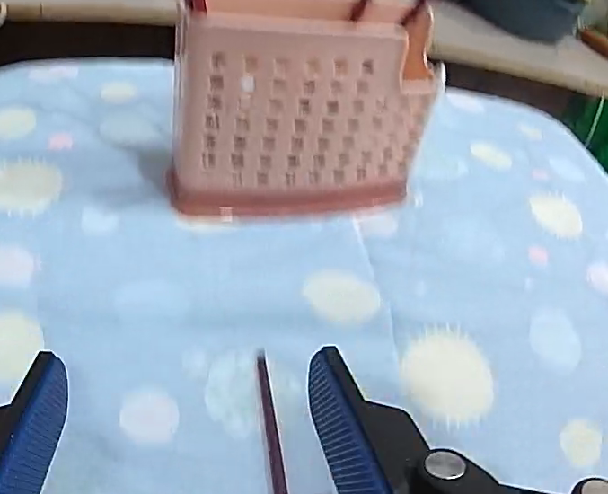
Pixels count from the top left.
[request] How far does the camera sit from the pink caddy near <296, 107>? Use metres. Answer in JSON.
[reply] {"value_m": 0.337}
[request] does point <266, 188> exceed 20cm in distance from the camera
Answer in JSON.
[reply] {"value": true}
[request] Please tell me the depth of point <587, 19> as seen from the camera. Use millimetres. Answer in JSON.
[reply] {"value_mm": 1085}
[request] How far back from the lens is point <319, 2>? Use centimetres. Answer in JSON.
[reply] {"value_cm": 35.4}
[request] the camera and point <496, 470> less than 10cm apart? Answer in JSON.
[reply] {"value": false}
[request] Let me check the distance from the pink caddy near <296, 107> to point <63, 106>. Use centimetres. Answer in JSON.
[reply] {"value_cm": 23.9}
